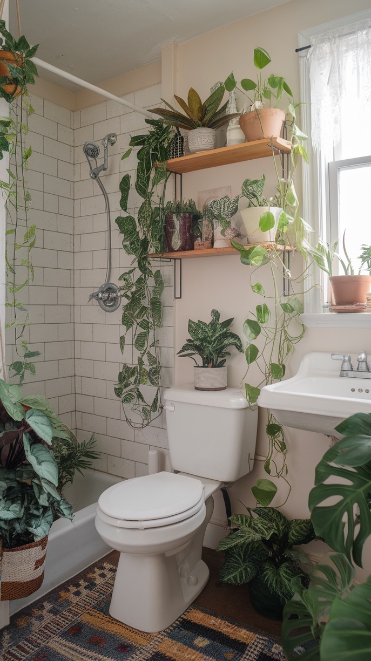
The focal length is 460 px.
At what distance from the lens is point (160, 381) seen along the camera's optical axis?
2.53 meters

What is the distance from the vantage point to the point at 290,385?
1851 mm

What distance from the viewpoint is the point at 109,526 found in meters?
1.65

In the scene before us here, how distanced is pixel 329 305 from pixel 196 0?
1486 mm

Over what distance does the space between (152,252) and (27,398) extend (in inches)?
40.9

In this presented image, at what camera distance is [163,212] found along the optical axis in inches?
91.4

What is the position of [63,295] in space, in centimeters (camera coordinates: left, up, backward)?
(78, 22, -296)

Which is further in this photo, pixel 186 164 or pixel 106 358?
pixel 106 358

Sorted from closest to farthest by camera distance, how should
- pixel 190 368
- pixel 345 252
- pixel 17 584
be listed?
pixel 17 584 → pixel 345 252 → pixel 190 368

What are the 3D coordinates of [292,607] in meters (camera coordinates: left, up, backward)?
(-0.32, -0.83, -1.38)

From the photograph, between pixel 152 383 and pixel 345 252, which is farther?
pixel 152 383

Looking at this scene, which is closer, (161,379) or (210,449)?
(210,449)

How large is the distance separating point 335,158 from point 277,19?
27.4 inches

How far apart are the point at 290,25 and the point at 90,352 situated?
6.72 ft

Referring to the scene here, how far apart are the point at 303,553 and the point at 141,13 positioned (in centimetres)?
250

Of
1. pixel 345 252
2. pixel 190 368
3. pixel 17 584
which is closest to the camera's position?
pixel 17 584

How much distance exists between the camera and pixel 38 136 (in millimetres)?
2761

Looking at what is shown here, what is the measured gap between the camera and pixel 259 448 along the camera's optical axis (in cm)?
218

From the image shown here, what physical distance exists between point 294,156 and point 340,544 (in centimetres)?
154

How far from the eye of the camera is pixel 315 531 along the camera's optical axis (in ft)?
3.69

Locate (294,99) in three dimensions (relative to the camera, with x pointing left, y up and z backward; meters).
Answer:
(-0.48, 1.03, -2.04)

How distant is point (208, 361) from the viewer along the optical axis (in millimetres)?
2185

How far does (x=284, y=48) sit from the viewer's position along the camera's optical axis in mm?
2063
